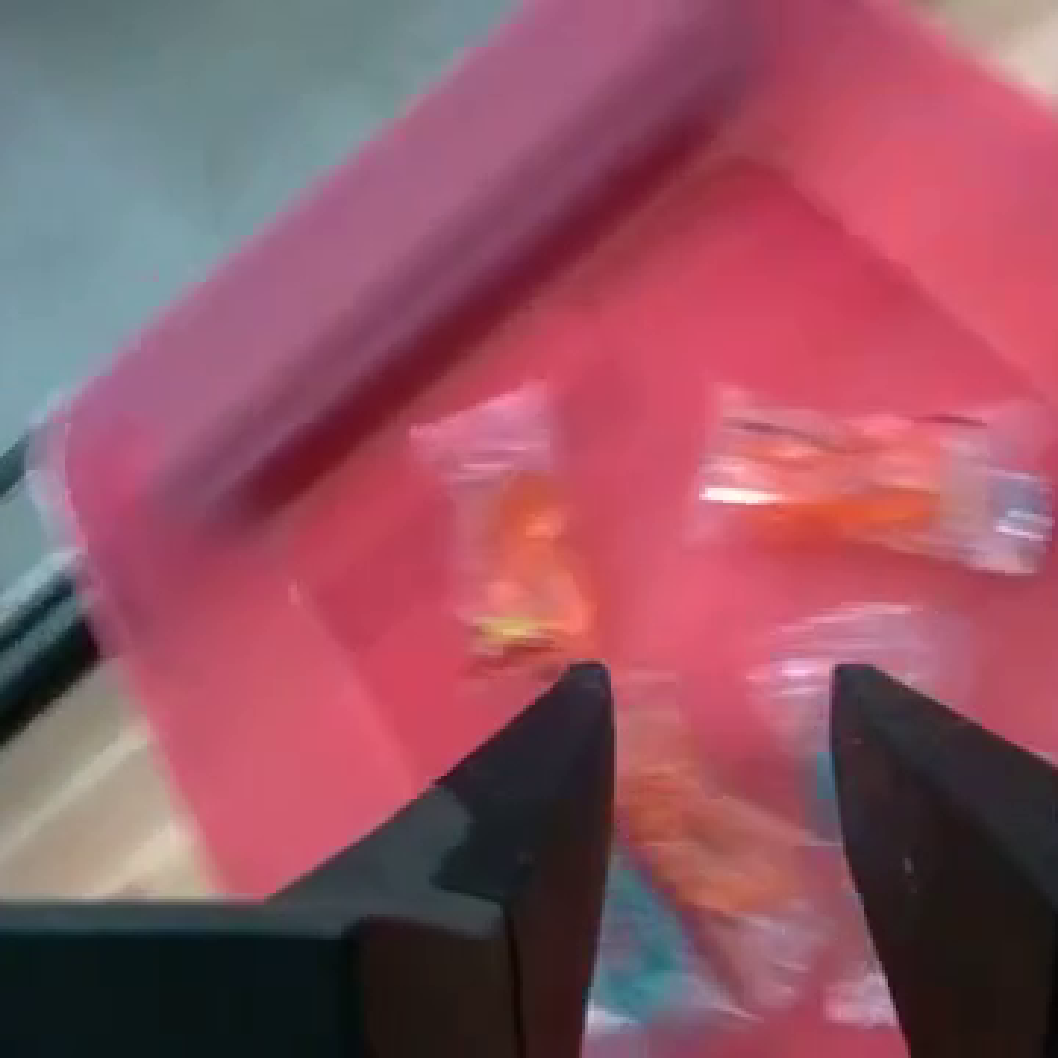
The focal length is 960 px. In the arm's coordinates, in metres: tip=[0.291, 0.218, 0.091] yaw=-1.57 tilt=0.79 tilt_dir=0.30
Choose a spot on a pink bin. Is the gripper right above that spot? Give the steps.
Pink bin: at (424, 324)
Going straight down, the gripper lands at: (817, 797)
Error right in the picture ≈ -0.088 m
Error up in the picture ≈ 0.119 m
Picture right, in the arm's axes = (cos(yaw), sin(yaw)) = (cos(-1.57), sin(-1.57)) = (0.001, -1.000)
Picture up, in the arm's axes = (-sin(yaw), cos(yaw)) = (1.000, 0.001)
Move = error right × picture right + error up × picture up = -0.088 × (0.001, -1.000) + 0.119 × (1.000, 0.001) = (0.119, 0.088) m
New position = tip + move = (0.291, 0.218) + (0.119, 0.088) = (0.410, 0.306) m
Length of the move = √(0.119² + 0.088²) = 0.148 m
Lined up (within 0.02 m)? 0.148 ≥ 0.02, so no
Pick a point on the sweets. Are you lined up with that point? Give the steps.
Sweets: at (883, 483)
Going straight down, the gripper lands at: (817, 797)
Error right in the picture ≈ 0.019 m
Error up in the picture ≈ 0.059 m
Picture right, in the arm's axes = (cos(yaw), sin(yaw)) = (cos(-1.57), sin(-1.57)) = (0.001, -1.000)
Picture up, in the arm's axes = (-sin(yaw), cos(yaw)) = (1.000, 0.001)
Move = error right × picture right + error up × picture up = 0.019 × (0.001, -1.000) + 0.059 × (1.000, 0.001) = (0.059, -0.019) m
New position = tip + move = (0.291, 0.218) + (0.059, -0.019) = (0.350, 0.199) m
Length of the move = √(0.059² + (-0.019)²) = 0.062 m
Lined up (within 0.02 m)? 0.062 ≥ 0.02, so no
